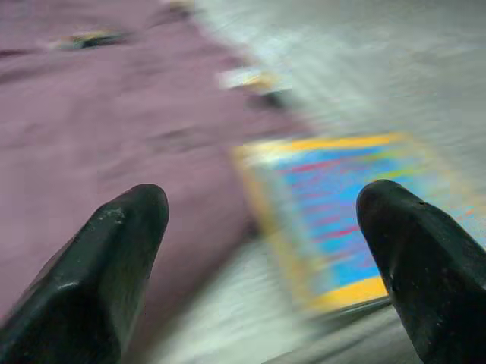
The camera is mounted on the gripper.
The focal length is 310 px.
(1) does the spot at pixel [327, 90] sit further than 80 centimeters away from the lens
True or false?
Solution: False
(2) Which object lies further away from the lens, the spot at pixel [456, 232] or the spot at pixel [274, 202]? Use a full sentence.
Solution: Of the spot at pixel [456, 232] and the spot at pixel [274, 202], the more distant from the viewpoint is the spot at pixel [274, 202].
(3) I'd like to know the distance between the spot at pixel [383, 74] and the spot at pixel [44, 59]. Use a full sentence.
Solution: The straight-line distance between the spot at pixel [383, 74] and the spot at pixel [44, 59] is 47.7 centimeters.
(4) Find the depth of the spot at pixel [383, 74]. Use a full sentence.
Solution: From the lens, the spot at pixel [383, 74] is about 45.1 centimeters away.
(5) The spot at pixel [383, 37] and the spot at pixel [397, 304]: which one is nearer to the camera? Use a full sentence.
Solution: Depth-wise, of the spot at pixel [383, 37] and the spot at pixel [397, 304], the nearer is the spot at pixel [397, 304].
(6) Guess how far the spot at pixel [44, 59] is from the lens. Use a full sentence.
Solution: From the lens, the spot at pixel [44, 59] is about 42.1 centimeters away.
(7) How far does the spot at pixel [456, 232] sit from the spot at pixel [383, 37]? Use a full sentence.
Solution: The estimated distance from the spot at pixel [456, 232] to the spot at pixel [383, 37] is 60.3 centimeters.
